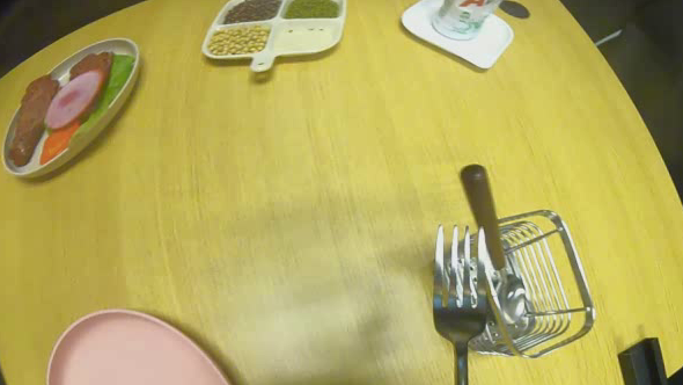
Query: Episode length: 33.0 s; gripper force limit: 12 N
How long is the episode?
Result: 33.0 s
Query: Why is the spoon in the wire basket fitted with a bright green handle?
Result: The spoon's handle is actually dark brown, not bright green.
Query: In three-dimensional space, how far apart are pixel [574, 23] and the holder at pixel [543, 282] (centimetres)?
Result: 61.6 cm.
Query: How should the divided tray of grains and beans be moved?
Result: Keep it level and move it slowly so the contents don't spill or mix.
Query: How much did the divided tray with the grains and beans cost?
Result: The photo can't show that.
